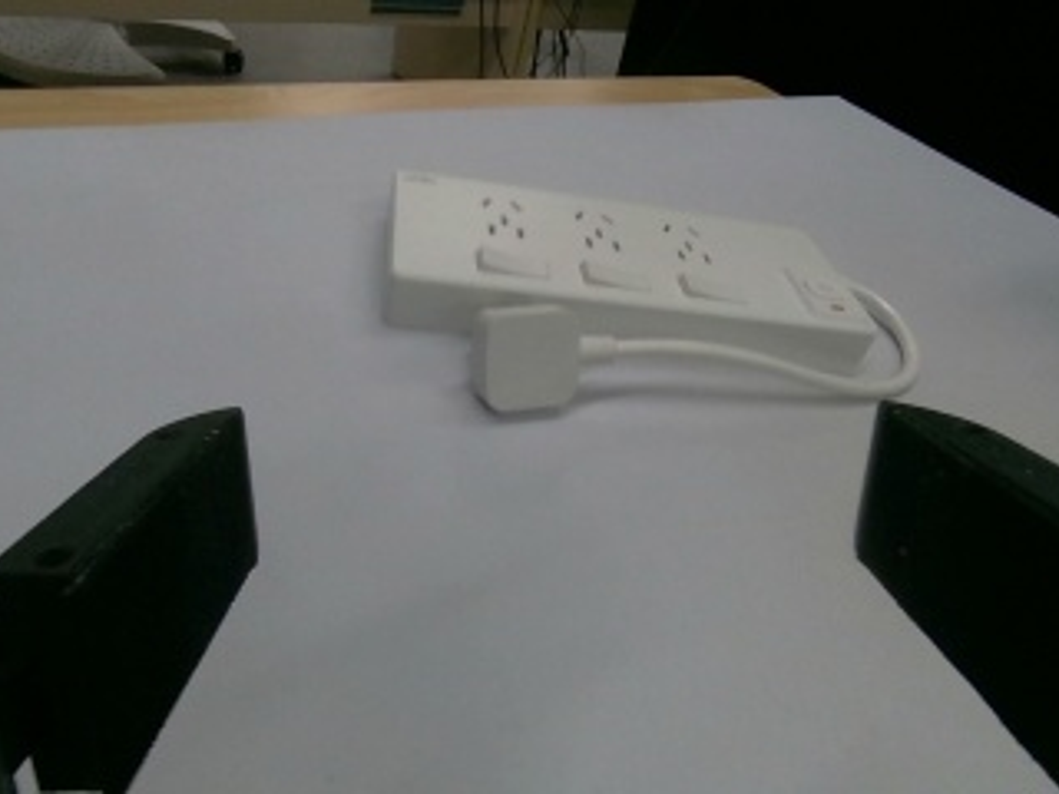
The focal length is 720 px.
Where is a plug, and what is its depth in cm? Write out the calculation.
Pixel: (527, 355)
Opposite edges: (471, 360), (577, 360)
Size in pixels = 577 - 471 = 106 px
Physical size ≈ 3.8 cm
Depth = focal length * physical size / size in pixels = 720 * 3.8 / 106 = 25.8 cm
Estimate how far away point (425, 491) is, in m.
0.226
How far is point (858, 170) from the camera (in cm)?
52.6
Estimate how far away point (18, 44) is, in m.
1.597
